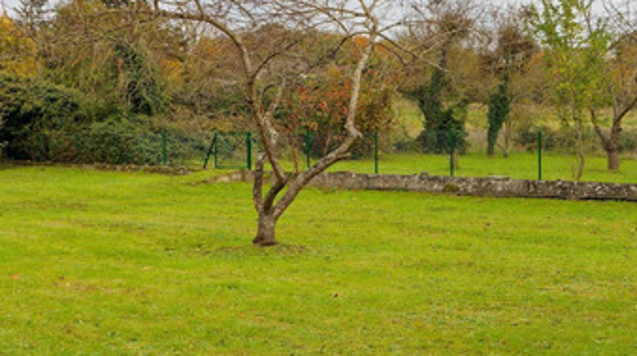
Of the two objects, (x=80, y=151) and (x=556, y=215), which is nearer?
(x=556, y=215)

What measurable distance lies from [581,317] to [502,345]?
3.98 feet

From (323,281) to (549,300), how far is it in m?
2.42

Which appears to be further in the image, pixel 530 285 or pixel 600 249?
pixel 600 249

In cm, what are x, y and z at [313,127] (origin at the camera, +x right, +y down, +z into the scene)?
(-10, -139, 2419)

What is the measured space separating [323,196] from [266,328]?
11735mm

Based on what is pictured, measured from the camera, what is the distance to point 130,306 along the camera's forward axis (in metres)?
8.23

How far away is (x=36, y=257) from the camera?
11.0 metres

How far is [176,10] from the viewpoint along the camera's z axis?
10628mm

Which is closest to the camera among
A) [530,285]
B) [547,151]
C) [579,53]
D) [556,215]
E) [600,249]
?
[530,285]

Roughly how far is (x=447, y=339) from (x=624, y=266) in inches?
162

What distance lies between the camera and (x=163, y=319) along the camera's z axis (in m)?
7.73

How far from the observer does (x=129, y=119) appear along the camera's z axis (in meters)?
26.9

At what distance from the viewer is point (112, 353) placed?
6.68m

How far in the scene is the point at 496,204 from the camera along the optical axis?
1717 cm

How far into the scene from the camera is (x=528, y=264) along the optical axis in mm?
10303

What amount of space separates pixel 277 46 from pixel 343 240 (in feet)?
9.74

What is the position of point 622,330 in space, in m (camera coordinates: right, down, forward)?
(2.47, 1.24, 6.99)

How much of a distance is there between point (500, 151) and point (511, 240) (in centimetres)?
1577

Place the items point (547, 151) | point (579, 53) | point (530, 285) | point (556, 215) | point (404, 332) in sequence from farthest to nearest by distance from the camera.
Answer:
point (547, 151) → point (579, 53) → point (556, 215) → point (530, 285) → point (404, 332)

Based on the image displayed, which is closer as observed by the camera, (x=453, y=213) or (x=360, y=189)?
(x=453, y=213)

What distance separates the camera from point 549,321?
7395 mm

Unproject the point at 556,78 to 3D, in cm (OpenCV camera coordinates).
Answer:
(583, -244, 2113)
